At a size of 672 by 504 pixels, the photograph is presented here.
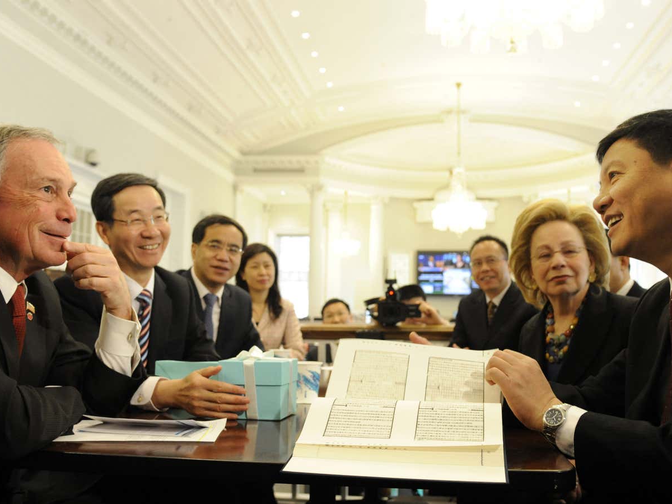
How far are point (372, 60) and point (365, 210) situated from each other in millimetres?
6048

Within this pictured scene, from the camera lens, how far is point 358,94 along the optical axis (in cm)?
802

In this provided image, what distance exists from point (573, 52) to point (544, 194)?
4796 mm

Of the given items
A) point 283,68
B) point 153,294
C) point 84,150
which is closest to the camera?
point 153,294

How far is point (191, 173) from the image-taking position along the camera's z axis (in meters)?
7.95

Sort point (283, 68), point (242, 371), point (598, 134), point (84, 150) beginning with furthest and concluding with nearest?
1. point (598, 134)
2. point (283, 68)
3. point (84, 150)
4. point (242, 371)

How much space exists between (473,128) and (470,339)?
21.5 feet

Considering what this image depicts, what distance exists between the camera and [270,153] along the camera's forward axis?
958 cm

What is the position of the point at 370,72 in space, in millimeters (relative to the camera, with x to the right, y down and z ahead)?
(431, -2263, 7418)

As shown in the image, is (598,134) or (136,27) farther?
(598,134)

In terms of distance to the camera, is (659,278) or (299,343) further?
(659,278)

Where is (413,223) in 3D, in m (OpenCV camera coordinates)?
(1.59, -0.59, 12.14)

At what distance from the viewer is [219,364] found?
136 centimetres

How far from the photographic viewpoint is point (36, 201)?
1276 millimetres

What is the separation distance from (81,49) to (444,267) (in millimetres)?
8417

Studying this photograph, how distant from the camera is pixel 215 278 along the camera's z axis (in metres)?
2.86

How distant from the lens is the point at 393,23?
6.15 metres

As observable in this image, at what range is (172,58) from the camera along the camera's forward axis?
610cm

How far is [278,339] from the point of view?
3.55m

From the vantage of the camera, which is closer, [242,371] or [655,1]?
[242,371]

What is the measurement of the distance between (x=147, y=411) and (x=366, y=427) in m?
0.59

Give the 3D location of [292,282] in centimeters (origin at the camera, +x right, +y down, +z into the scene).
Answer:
(-98, 69, 1322)

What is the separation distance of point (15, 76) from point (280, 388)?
167 inches
